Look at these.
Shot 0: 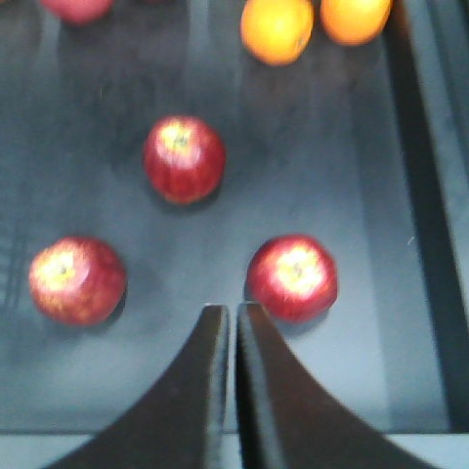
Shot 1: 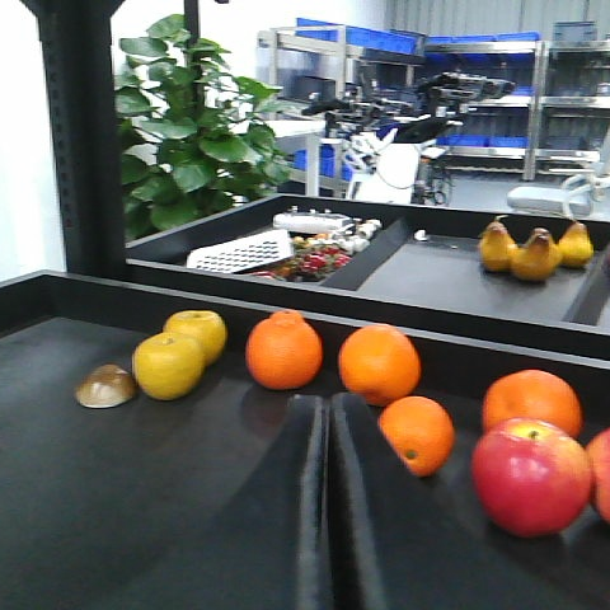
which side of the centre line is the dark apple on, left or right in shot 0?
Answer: Left
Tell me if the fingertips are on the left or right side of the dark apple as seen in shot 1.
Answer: Left
